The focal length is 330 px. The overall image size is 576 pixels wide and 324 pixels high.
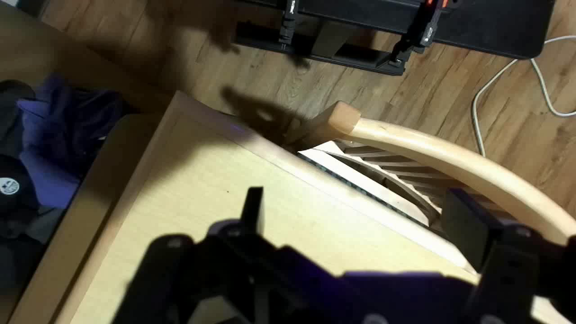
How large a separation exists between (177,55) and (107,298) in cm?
99.2

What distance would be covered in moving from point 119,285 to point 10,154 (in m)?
0.39

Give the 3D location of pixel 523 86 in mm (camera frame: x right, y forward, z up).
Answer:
(970, 1382, 319)

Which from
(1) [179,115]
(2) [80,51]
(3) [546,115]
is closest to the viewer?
(1) [179,115]

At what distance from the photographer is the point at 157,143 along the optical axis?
1.600ft

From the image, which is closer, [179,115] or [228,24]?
[179,115]

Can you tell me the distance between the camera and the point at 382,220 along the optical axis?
20.84 inches

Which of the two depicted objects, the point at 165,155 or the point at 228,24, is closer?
the point at 165,155

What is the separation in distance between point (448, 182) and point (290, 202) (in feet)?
0.86

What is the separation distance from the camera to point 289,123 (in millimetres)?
1332

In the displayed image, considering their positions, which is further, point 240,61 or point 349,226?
point 240,61

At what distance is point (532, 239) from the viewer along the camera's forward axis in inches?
4.38

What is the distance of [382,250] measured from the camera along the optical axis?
536 millimetres

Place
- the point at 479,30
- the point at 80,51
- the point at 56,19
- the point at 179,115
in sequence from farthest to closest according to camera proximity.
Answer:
the point at 56,19 → the point at 80,51 → the point at 479,30 → the point at 179,115

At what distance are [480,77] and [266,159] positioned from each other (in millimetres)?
1230

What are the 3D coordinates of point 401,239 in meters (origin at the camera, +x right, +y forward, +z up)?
(0.179, 0.535, -0.124)

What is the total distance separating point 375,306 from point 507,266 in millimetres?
43

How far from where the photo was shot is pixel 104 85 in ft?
2.96

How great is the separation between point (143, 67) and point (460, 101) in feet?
4.17

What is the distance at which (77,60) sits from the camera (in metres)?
0.85

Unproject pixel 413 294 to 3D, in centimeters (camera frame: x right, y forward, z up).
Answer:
(3.3, 8.8, -3.5)

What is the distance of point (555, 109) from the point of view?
1.40 metres

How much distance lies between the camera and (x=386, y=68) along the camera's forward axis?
129.0cm
